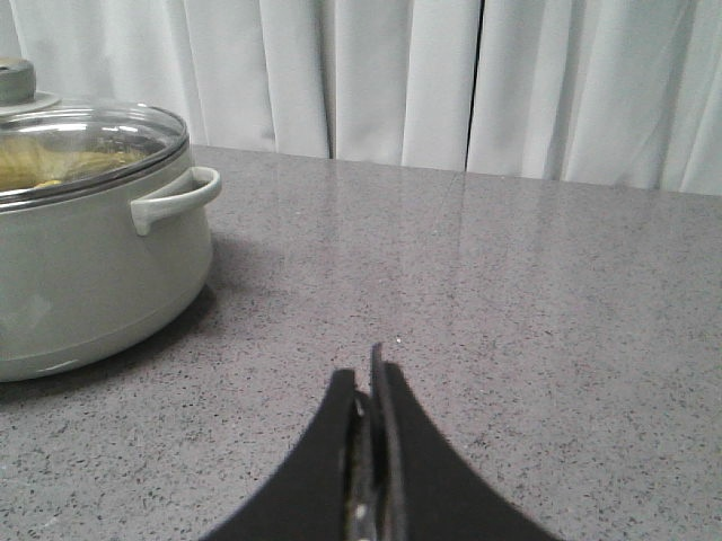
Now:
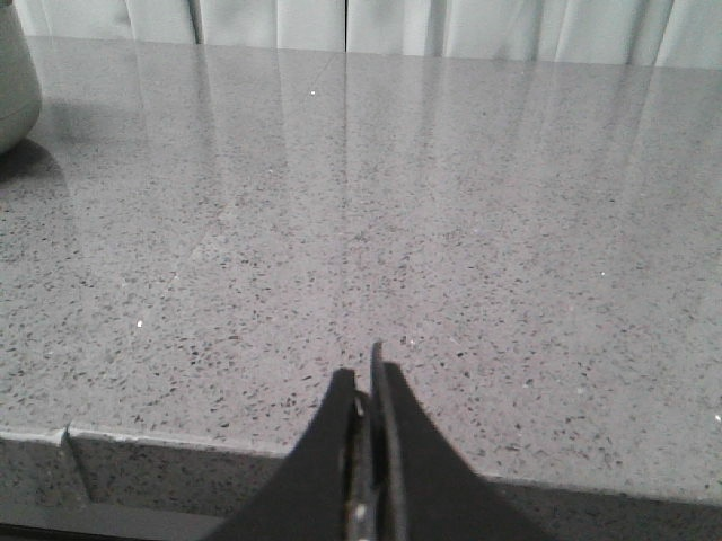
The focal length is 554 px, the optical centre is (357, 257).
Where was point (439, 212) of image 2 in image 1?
[555, 411]
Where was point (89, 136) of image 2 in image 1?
[245, 283]
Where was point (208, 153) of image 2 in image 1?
[343, 311]
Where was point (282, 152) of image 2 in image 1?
[408, 314]
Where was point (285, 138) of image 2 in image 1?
[411, 294]
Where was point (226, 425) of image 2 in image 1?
out of view
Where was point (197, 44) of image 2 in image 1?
[331, 159]
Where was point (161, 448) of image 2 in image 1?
out of view
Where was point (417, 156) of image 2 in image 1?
[535, 328]
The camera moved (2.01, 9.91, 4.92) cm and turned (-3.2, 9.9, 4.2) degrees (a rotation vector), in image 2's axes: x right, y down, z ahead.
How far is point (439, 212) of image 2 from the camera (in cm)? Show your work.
Same point in image 1: (555, 411)
Lens distortion: small
With the camera's turn undone = (555, 411) rotated by (3.2, -9.9, -4.2) degrees = (459, 361)
Parallax in y = 361 - 212 = 149 px
Pixels from centre = 361 - 257 = 104 px
Depth = (focal length * move down - pixels from centre * move ahead) / parallax = (554 * 9.91 - 104 * 4.92) / 149 = (5490.14 - 511.68) / 149 = 4978.46 / 149 = 33.4 cm
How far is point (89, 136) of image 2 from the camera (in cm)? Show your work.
Same point in image 1: (245, 283)
Lens distortion: small
With the camera's turn undone = (245, 283) rotated by (3.2, -9.9, -4.2) degrees = (142, 265)
Parallax in y = 265 - 136 = 129 px
Pixels from centre = 265 - 257 = 8 px
Depth = (focal length * move down - pixels from centre * move ahead) / parallax = (554 * 9.91 - 8 * 4.92) / 129 = (5490.14 - 39.36) / 129 = 5450.78 / 129 = 42.3 cm
